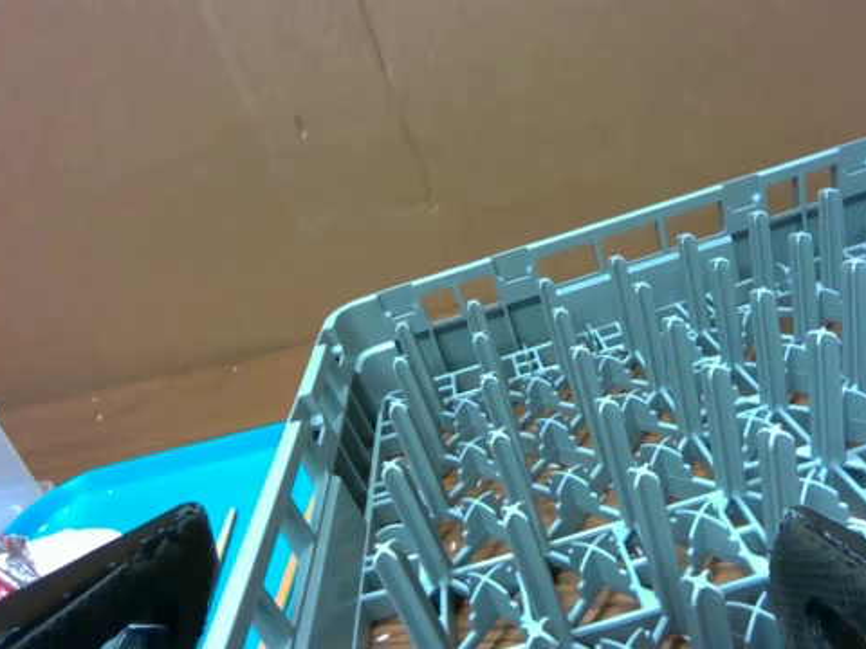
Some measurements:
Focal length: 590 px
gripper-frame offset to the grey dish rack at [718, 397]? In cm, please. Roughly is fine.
11 cm right, then 9 cm down, then 18 cm forward
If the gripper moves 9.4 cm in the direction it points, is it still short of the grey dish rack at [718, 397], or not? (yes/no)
Yes
